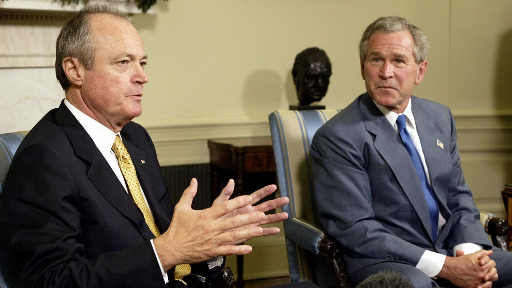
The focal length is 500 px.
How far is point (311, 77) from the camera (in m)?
3.262
